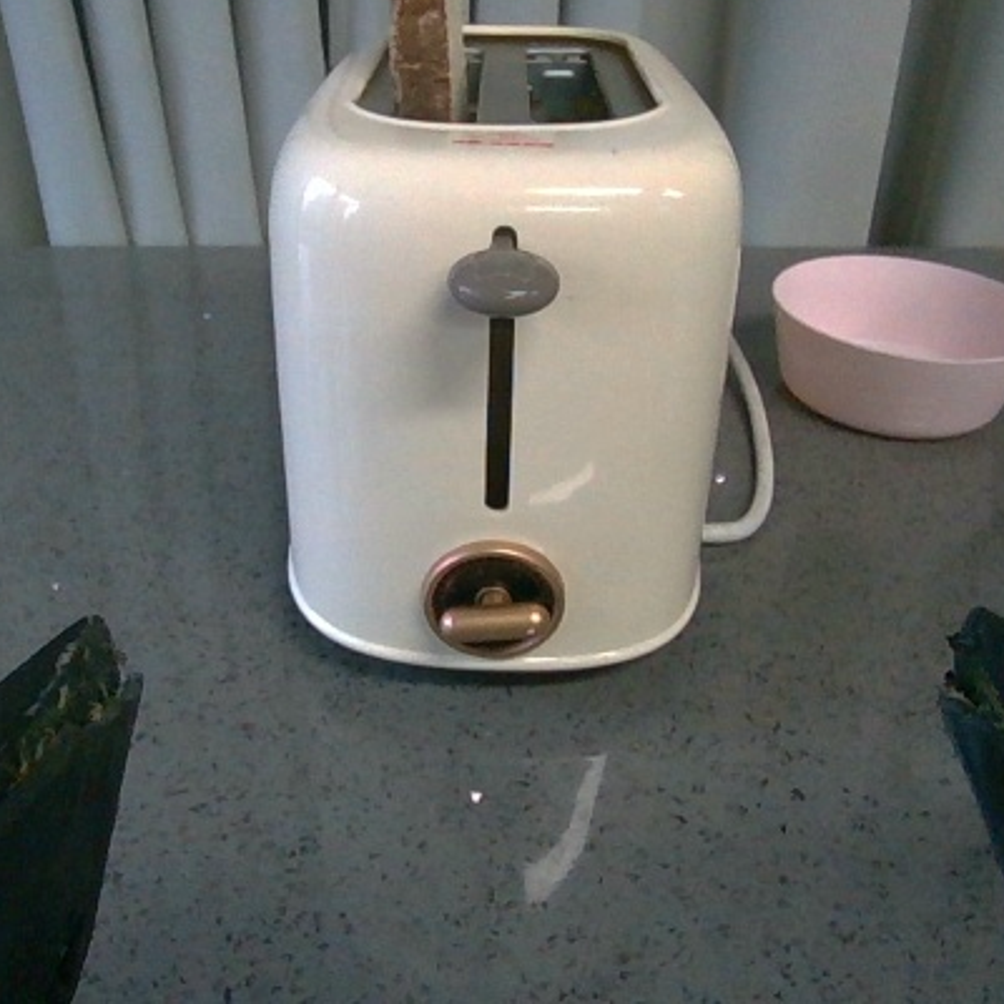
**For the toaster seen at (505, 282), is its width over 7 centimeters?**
Yes.

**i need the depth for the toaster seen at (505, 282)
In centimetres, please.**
It's about 21.6 centimeters away.

